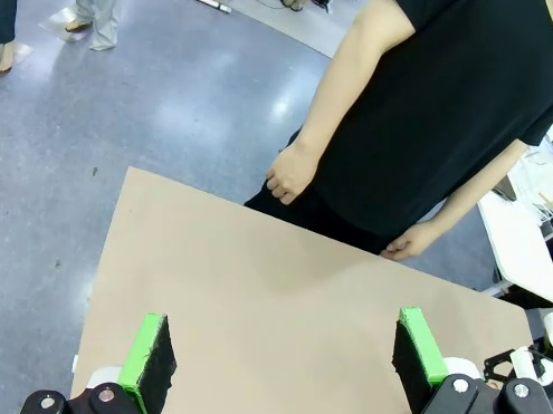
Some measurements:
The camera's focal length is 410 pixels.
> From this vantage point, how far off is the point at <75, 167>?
57.3 in
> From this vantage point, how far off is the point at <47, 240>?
48.9 in
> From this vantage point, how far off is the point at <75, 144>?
59.6 in
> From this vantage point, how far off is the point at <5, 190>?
49.1 in
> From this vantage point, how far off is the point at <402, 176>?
28.2 in
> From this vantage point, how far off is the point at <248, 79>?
95.4 in
